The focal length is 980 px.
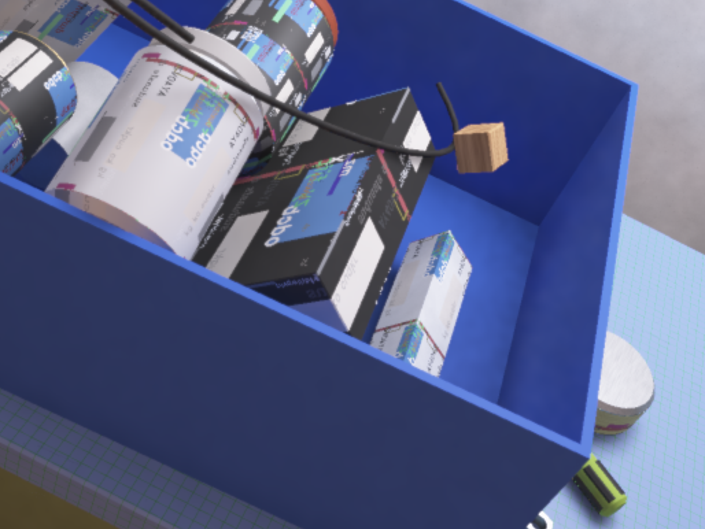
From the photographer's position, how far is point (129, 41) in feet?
2.908

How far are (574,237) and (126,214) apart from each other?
372 millimetres

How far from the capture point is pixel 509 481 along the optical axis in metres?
0.528

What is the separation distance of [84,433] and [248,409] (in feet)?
0.404

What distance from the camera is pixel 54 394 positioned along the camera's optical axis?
0.597 metres

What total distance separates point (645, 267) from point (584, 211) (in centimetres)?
20.6

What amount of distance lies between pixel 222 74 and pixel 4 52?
0.584ft

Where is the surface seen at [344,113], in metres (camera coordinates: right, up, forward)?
(-0.005, 0.111, 0.713)

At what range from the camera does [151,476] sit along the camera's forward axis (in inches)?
23.74

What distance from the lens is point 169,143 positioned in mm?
514

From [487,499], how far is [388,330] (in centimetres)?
18.4

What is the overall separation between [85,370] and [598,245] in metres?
0.340

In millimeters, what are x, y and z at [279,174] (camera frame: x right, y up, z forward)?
(-50, 62, 673)

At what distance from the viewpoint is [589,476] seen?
69.3cm

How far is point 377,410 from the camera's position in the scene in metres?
0.522

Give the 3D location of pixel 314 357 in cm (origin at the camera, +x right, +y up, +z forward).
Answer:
(-2.0, -4.8, 51.0)

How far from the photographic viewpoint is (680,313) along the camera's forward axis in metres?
0.889

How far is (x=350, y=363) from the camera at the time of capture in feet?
1.659
